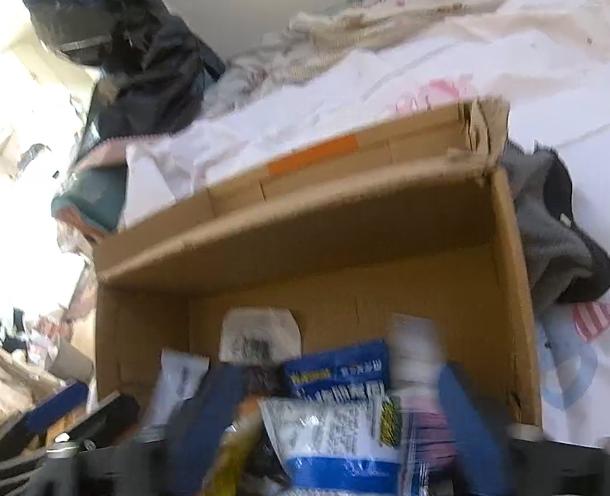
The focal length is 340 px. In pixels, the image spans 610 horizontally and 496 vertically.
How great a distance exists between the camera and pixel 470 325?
18.6 centimetres

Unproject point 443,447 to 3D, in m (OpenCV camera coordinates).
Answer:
(0.071, 0.103, 0.142)

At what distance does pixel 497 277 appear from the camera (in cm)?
18.3

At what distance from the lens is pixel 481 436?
0.068 meters

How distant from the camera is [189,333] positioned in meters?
0.306

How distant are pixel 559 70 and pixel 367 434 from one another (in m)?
0.489

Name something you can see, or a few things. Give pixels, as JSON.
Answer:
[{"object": "box", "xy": [510, 298]}]

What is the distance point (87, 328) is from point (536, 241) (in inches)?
89.35

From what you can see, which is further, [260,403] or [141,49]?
[141,49]

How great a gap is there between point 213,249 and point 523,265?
15.3 cm

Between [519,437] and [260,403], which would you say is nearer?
[519,437]

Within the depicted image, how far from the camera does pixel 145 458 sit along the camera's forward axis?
6.4cm

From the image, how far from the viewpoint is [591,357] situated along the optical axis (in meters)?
0.154

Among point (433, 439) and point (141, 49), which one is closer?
point (433, 439)

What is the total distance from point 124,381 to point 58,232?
0.806 m

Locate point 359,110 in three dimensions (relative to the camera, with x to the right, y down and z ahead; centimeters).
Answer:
(8.2, -21.9, 49.7)

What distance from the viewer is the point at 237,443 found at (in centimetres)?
19.0

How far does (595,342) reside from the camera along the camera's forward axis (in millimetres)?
157
